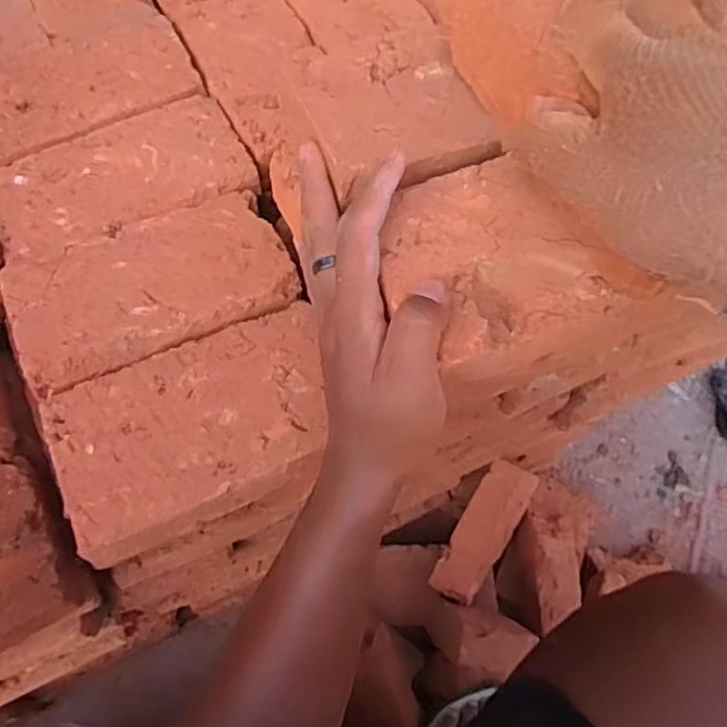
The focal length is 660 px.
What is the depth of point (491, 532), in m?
0.88
